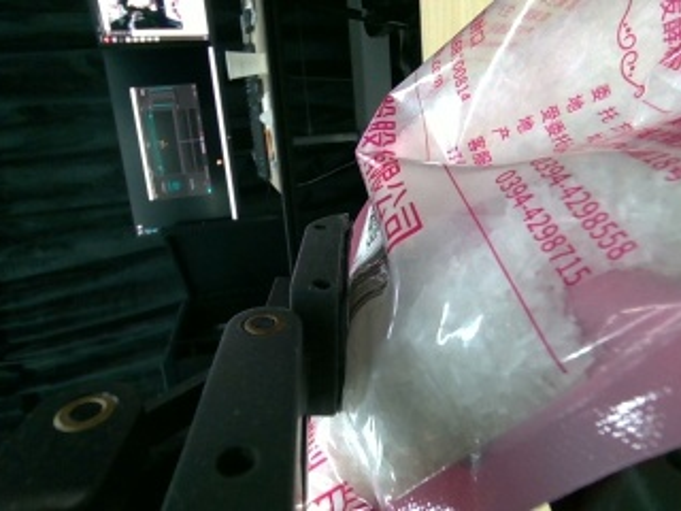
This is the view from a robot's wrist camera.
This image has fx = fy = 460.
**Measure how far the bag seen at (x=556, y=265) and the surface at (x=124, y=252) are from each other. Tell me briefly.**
approx 2.12 m

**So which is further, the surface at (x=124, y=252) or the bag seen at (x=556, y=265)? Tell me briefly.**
The surface at (x=124, y=252) is farther.

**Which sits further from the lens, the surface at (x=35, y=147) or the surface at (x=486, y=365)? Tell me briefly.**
It would be the surface at (x=35, y=147).

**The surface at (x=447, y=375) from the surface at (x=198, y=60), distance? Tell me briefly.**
That's roughly 1.67 m.

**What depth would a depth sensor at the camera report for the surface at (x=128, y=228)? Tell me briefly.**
1.96 m.

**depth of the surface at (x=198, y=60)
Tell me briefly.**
It's roughly 1.53 m from the lens.

